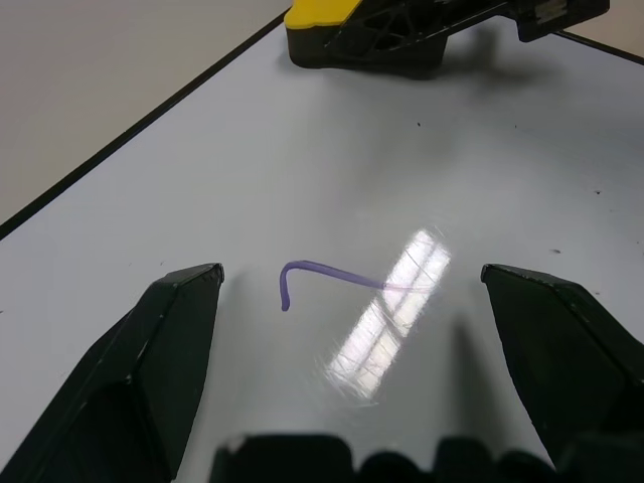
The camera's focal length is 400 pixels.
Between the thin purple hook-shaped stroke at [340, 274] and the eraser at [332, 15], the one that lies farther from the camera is the eraser.
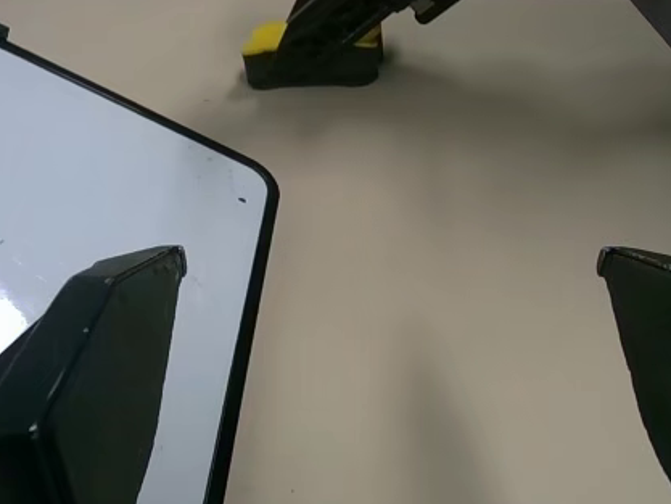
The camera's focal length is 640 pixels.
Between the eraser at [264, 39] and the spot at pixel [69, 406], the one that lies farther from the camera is the eraser at [264, 39].
